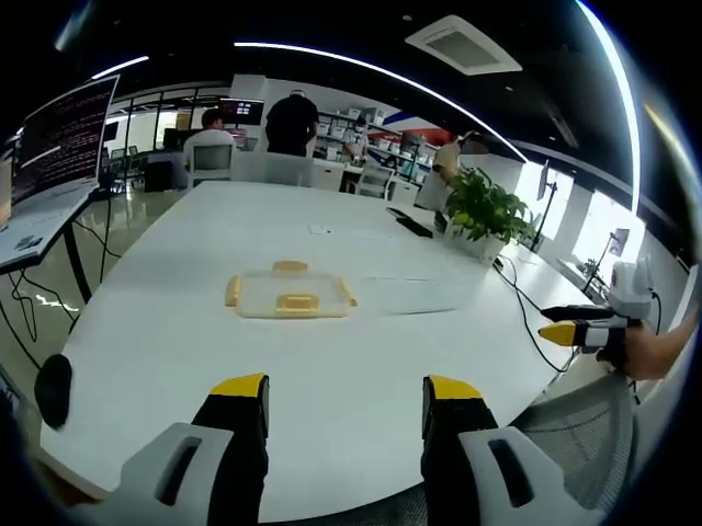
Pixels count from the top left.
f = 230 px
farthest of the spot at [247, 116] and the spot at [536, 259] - the spot at [247, 116]
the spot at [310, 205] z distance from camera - 83.0 centimeters
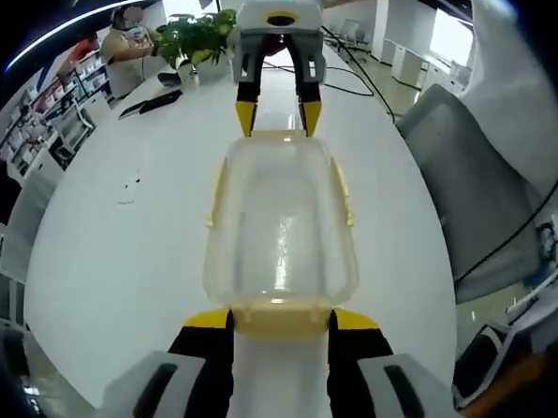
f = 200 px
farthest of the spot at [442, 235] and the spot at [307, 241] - the spot at [442, 235]
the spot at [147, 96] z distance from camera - 63.4 centimeters
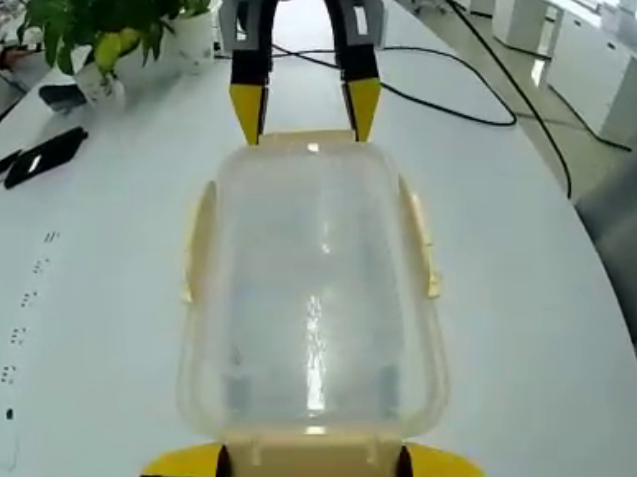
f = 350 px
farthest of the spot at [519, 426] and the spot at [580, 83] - the spot at [580, 83]
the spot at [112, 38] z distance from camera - 37.8 centimeters
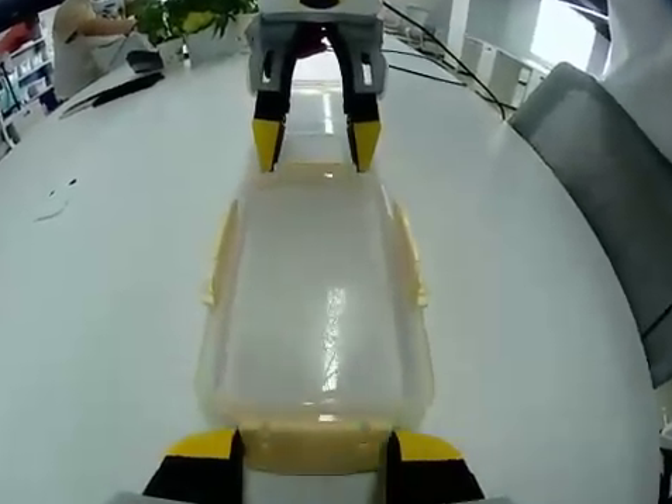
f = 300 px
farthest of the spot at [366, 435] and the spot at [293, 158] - the spot at [293, 158]
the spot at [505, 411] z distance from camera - 12.2 centimeters
